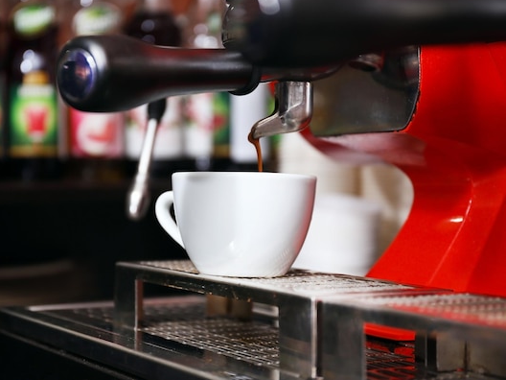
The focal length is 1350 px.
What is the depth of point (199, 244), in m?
0.84
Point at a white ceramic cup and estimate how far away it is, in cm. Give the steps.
Position in the image: (239, 220)
Endpoints: (156, 216), (310, 222)
Span in pixels = √((310 − 156)² + (222 − 216)²) = 154 px
Real span ≈ 9.4 cm
Distance from the camera = focal length × real span / span in pixels = 1350 × 9.4 / 154 = 82.4 cm
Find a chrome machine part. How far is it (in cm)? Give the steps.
Position in the image: (145, 163)
Endpoints: (133, 219), (158, 100)
Span in pixels = √((158 − 133)² + (219 − 100)²) = 122 px
Real span ≈ 8.9 cm
Distance from the camera = focal length × real span / span in pixels = 1350 × 8.9 / 122 = 98.5 cm
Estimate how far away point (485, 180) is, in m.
0.89
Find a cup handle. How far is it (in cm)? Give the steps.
Position in the image: (167, 216)
Endpoints: (160, 194), (181, 246)
Span in pixels = √((181 − 160)² + (246 − 194)²) = 56 px
Real span ≈ 3.8 cm
Distance from the camera = focal length × real span / span in pixels = 1350 × 3.8 / 56 = 91.6 cm
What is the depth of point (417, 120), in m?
0.86
